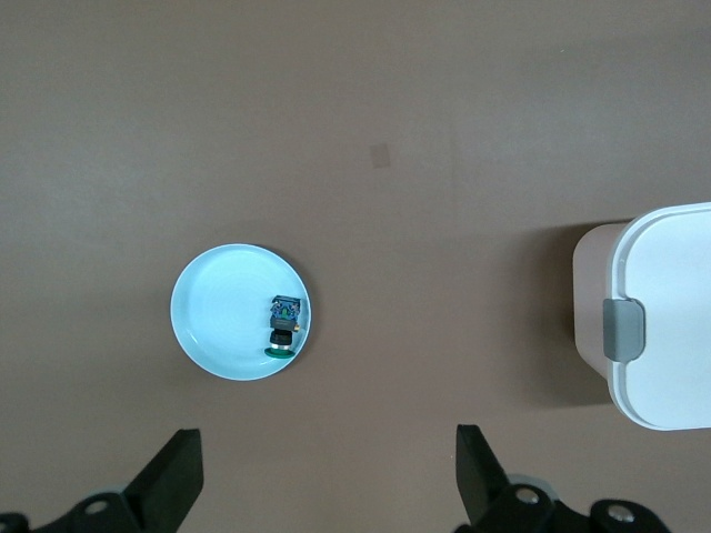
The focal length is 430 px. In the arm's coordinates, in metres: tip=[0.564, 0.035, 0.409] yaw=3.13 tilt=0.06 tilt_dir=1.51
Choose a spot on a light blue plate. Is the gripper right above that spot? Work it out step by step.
Light blue plate: pixel (226, 289)
Going straight down, the gripper lands at: (352, 270)
Gap right in the image ≈ -0.171 m
Gap up in the image ≈ -0.021 m
Image right, in the arm's axes = (cos(yaw), sin(yaw)) = (cos(3.13), sin(3.13)) = (-1.000, 0.012)
Image up, in the arm's axes = (-sin(yaw), cos(yaw)) = (-0.012, -1.000)
Move = gap right × image right + gap up × image up = -0.171 × (-1.000, 0.012) + (-0.021) × (-0.012, -1.000) = (0.171, 0.019) m
Target = tip + move = (0.564, 0.035) + (0.171, 0.019) = (0.735, 0.054) m
Length of the move = √(0.171² + 0.019²) = 0.172 m
Lined up (within 0.02 m)? 0.172 ≥ 0.02, so no
